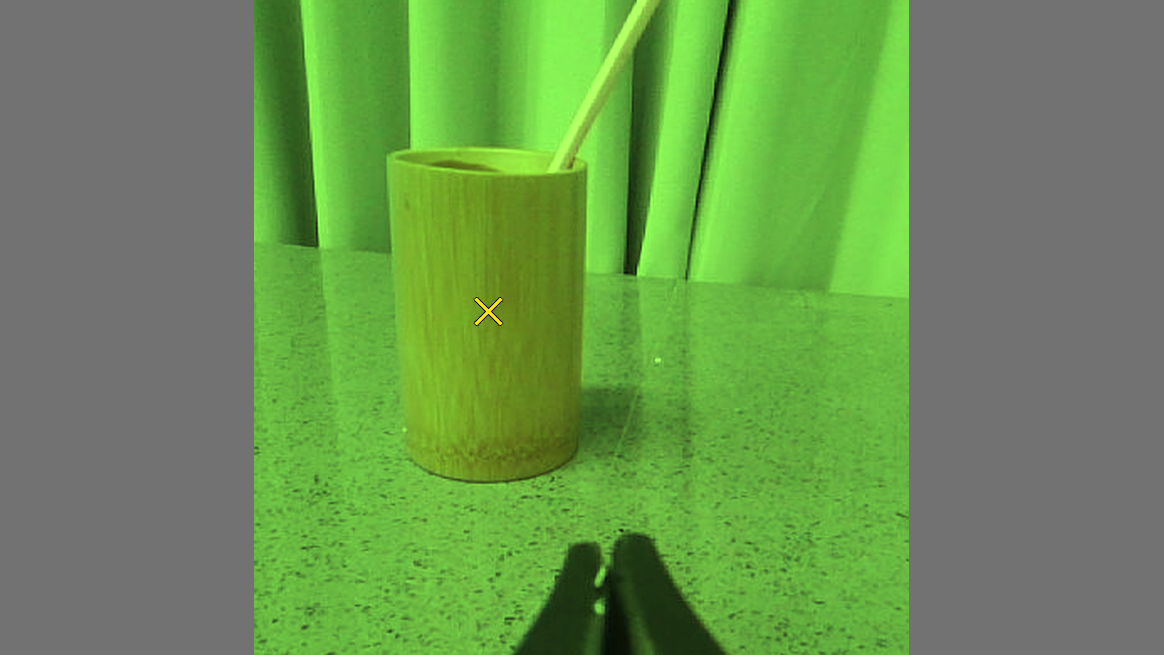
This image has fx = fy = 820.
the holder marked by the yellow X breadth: 7.5 cm.
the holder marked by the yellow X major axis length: 14.8 cm.
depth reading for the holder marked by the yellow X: 31.7 cm.
